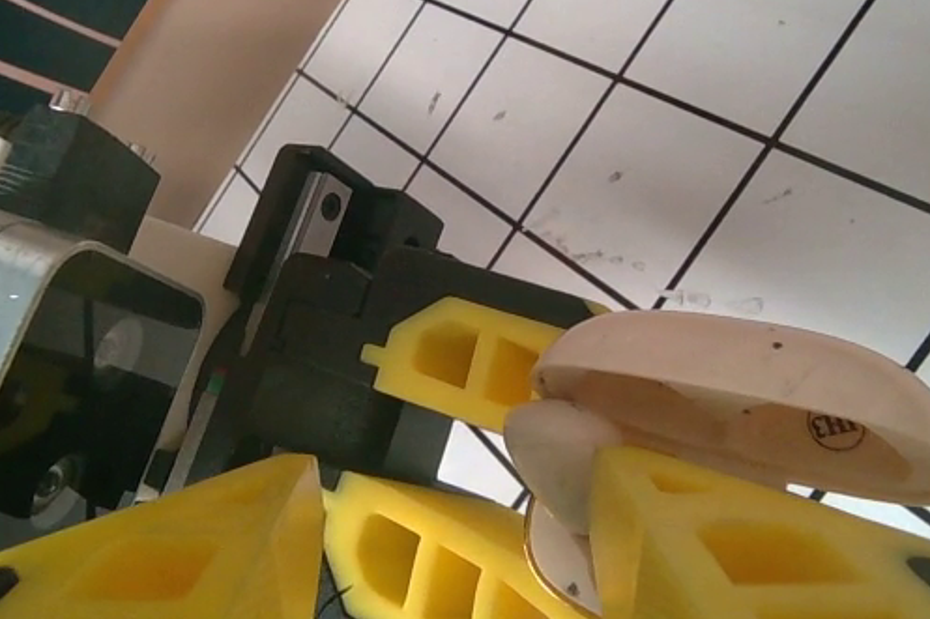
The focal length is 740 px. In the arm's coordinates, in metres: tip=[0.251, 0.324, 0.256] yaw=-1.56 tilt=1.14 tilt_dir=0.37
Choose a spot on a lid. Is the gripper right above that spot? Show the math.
Lid: at (760, 403)
Going straight down, the gripper lands at: (526, 506)
Offset right in the image ~ 0.036 m
Offset up in the image ~ 0.007 m
Image right, in the arm's axes = (cos(yaw), sin(yaw)) = (cos(-1.56), sin(-1.56)) = (0.011, -1.000)
Image up, in the arm's axes = (-sin(yaw), cos(yaw)) = (1.000, 0.011)
Move = offset right * image right + offset up * image up = 0.036 * (0.011, -1.000) + 0.007 * (1.000, 0.011) = (0.007, -0.036) m
New position = tip + move = (0.251, 0.324) + (0.007, -0.036) = (0.258, 0.288) m
Distance to move = sqrt(0.007**2 + (-0.036)**2) = 0.037 m
Lined up (within 0.02 m)? 0.037 >= 0.02, so no
